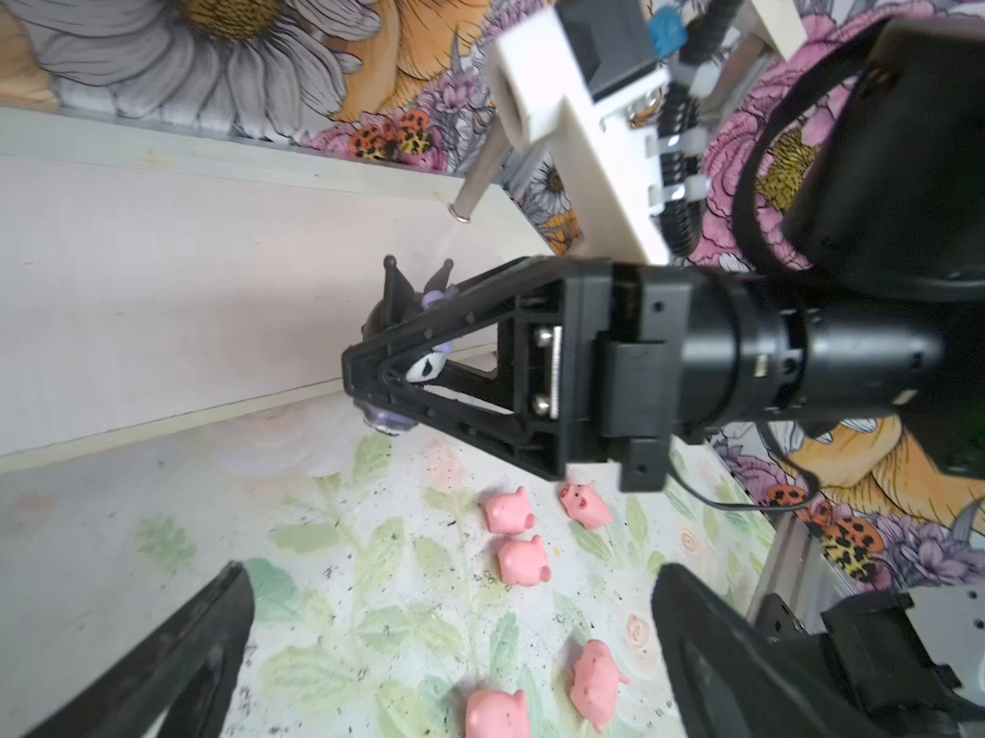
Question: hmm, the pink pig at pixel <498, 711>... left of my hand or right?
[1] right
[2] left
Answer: 1

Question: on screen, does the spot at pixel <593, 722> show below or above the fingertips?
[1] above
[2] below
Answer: 2

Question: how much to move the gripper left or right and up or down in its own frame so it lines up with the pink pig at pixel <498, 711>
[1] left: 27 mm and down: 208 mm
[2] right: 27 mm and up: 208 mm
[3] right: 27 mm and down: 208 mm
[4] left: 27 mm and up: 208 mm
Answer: 3

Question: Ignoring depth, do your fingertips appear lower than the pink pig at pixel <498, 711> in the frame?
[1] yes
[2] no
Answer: 2

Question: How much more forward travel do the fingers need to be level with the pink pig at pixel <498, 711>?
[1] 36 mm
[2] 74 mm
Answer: 2

